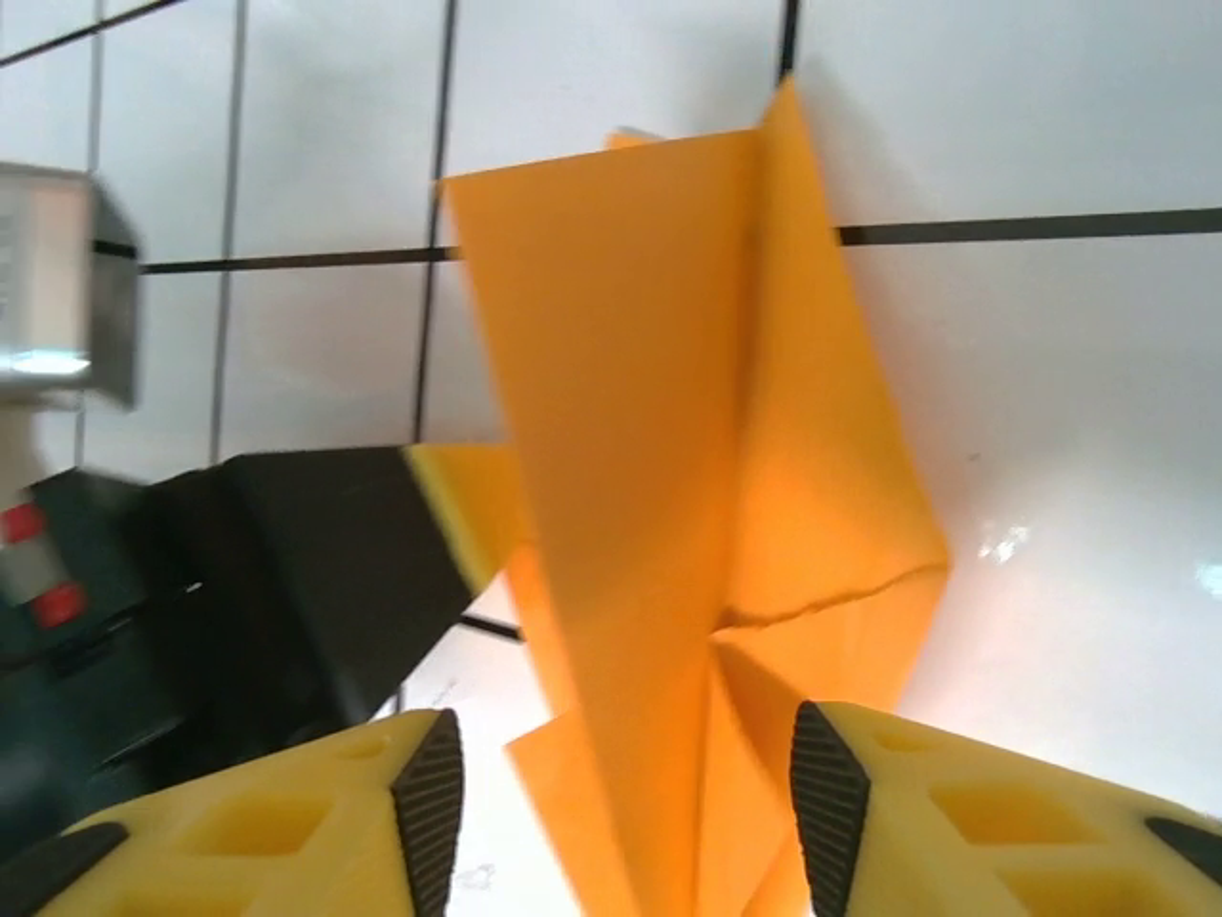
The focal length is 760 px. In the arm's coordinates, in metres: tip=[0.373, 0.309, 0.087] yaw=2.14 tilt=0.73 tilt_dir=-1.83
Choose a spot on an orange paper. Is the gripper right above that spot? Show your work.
Orange paper: at (732, 562)
Spot straight below the gripper: (804, 648)
Error right in the picture ≈ -0.017 m
Error up in the picture ≈ 0.017 m
Picture right, in the arm's axes = (cos(yaw), sin(yaw)) = (cos(2.14), sin(2.14)) = (-0.539, 0.842)
Picture up, in the arm's axes = (-sin(yaw), cos(yaw)) = (-0.842, -0.539)
Move = error right · picture right + error up · picture up = -0.017 · (-0.539, 0.842) + 0.017 · (-0.842, -0.539) = (-0.005, -0.023) m
Target = tip + move = (0.373, 0.309) + (-0.005, -0.023) = (0.368, 0.286) m
Length of the move = √((-0.005)² + (-0.023)²) = 0.024 m
Lined up (within 0.02 m)? 0.024 ≥ 0.02, so no
